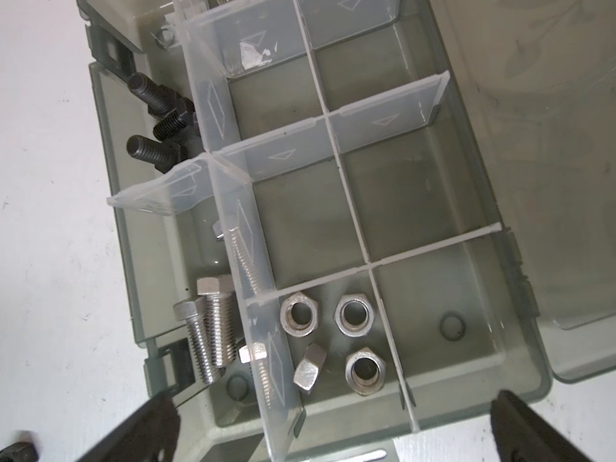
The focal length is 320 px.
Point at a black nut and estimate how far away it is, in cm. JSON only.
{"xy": [15, 461], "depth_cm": 21.0}
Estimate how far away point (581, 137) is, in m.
0.199
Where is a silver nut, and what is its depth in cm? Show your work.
Pixel: (366, 374)
Edge pixels: (365, 347), (365, 395)
Span in the image = 395 - 347 = 48 px
Actual span ≈ 2.8 cm
Depth = focal length * actual span / span in the image = 320 * 2.8 / 48 = 18.7 cm
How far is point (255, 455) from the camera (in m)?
0.166
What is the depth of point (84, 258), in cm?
23.0
